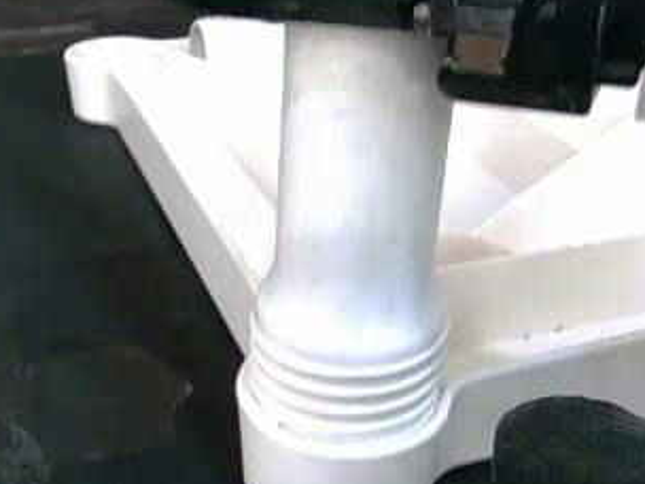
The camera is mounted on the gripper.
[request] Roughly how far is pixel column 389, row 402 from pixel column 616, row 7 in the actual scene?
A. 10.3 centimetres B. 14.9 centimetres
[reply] A
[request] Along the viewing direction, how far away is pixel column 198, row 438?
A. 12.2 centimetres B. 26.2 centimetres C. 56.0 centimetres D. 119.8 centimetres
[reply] B
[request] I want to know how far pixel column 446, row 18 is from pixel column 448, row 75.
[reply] 1.2 centimetres
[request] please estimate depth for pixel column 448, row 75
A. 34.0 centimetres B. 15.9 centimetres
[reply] B
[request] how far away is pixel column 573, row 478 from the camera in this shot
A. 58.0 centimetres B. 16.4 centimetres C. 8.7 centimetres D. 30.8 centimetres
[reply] C
